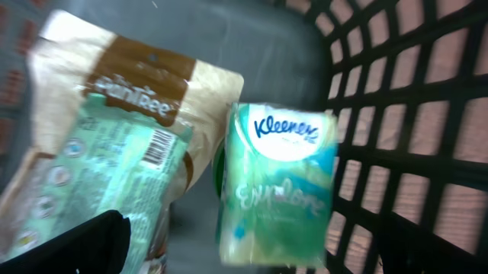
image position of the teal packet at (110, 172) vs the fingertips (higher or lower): higher
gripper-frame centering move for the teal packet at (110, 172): 89 mm to the left / 21 mm down
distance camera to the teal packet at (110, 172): 164 mm
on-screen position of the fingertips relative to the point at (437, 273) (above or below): above
